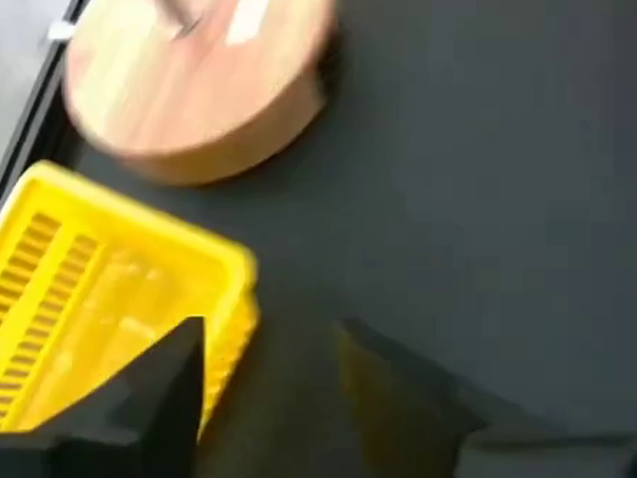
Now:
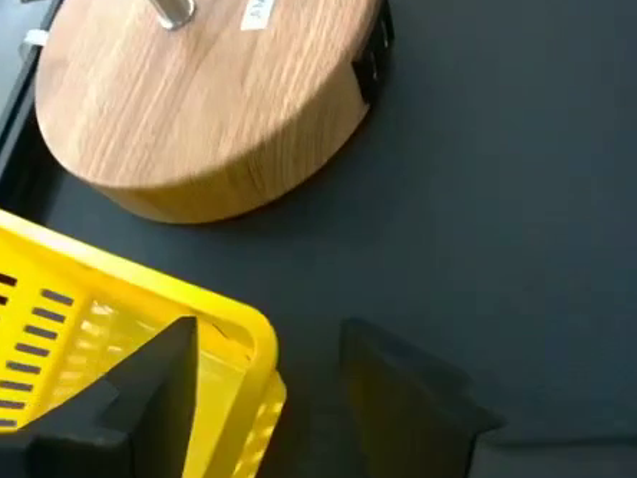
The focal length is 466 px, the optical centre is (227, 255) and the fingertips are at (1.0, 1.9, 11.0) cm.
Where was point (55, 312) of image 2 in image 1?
[84, 252]
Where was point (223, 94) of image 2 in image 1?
[218, 86]
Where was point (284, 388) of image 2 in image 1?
[259, 309]
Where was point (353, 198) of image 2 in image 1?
[314, 166]
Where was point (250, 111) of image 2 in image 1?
[238, 99]
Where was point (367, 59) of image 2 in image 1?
[328, 62]
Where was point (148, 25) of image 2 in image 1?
[157, 33]
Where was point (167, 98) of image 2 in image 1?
[174, 88]
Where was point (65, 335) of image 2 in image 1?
[90, 270]
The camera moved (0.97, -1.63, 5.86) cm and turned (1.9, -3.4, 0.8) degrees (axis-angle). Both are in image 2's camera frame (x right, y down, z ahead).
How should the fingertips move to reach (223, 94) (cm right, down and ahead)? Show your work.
Match in image 1: (218, 86)
Lens distortion: small
Without the rotation = (218, 86) rotated by (-1.9, 3.4, -0.8) degrees = (243, 103)
Parallax in x = 243 - 223 = 20 px
Pixels from centre = 243 - 227 = 16 px
Depth = (focal length * move right - pixels from centre * move ahead) / parallax = (466 * 0.97 - 16 * 5.86) / 20 = (452.02 - 93.76) / 20 = 358.26 / 20 = 17.9 cm
Right of the camera = (x - centre x) * depth / focal length = (223 - 227) * 17.9 / 466 = -0.2 cm
Down from the camera = (y - centre y) * depth / focal length = (94 - 255) * 17.9 / 466 = -6.2 cm
Offset = (right, down, depth) - fingertips = (-0.2, -6.2, 17.9) - (1.0, 1.9, 11.0) = (-1.2, -8.1, 6.9) cm
Between the fingers? no
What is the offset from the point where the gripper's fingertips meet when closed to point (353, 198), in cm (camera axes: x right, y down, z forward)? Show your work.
Match in image 1: (314, 166)
Lens distortion: small, but the shift is too small to rely on once the turn is undone
Estimated depth ~ 16.7 cm
Right of the camera = (x - centre x) * depth / focal length = (353 - 227) * 16.7 / 466 = 4.5 cm
Down from the camera = (y - centre y) * depth / focal length = (198 - 255) * 16.7 / 466 = -2.0 cm
Offset = (right, down, depth) - fingertips = (4.5, -2.0, 16.7) - (1.0, 1.9, 11.0) = (3.5, -3.9, 5.7) cm
Between the fingers? no
